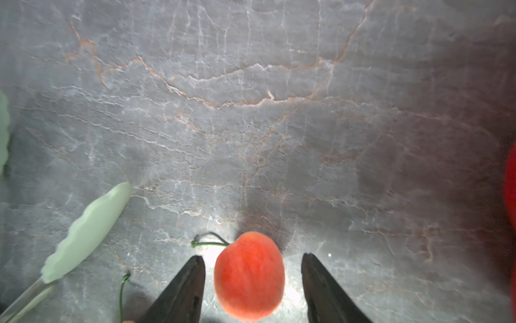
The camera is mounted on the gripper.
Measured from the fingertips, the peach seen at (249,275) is 0.005 m away.
